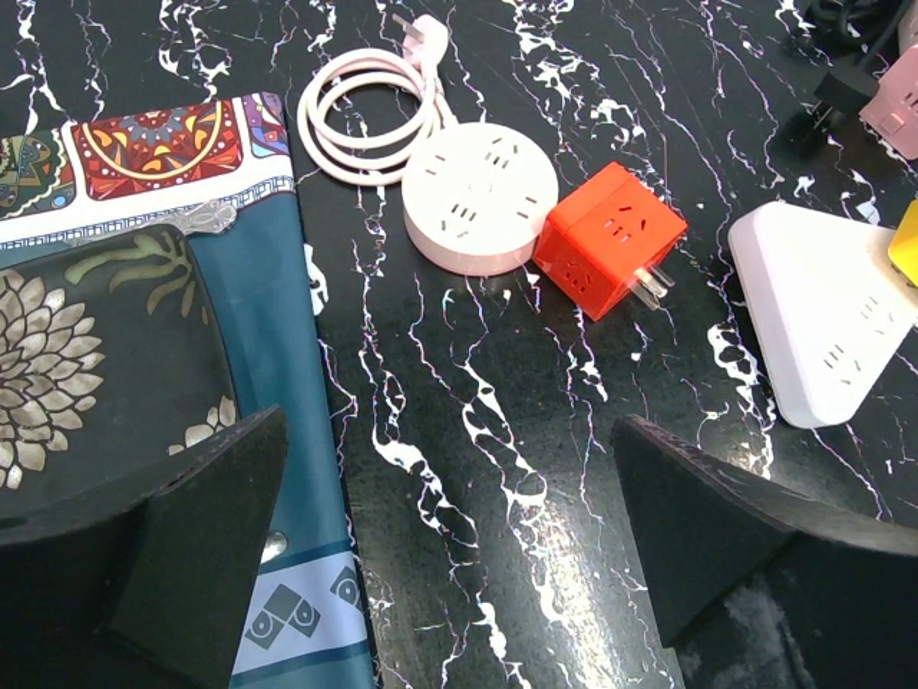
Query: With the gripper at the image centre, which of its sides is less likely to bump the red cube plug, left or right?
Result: Left
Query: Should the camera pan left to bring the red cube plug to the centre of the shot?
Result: No
